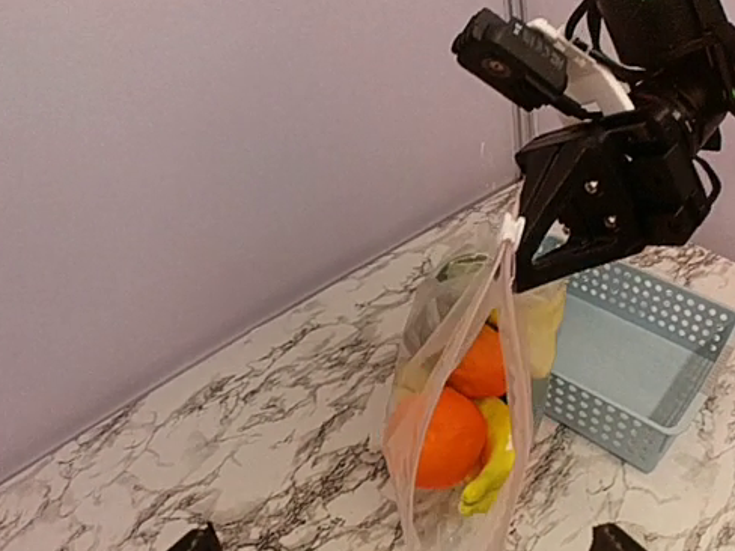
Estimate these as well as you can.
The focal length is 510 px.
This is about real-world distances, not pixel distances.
straight-line distance the point at column 15, row 343 to the point at column 475, row 48 - 64.3 centimeters
range to the point at column 15, row 343 - 55.7 centimeters
depth order the point at column 163, row 325 vs the point at column 106, row 20 - farther - the point at column 163, row 325
camera depth of the point at column 600, row 295 - 62.2 centimeters
depth of the point at column 243, row 437 - 57.6 centimeters
depth excess of the point at column 89, row 325 over the point at column 475, row 48 - 39.4 centimeters
Euclidean distance the point at column 243, row 437 to the point at column 163, row 325 - 21.4 centimeters
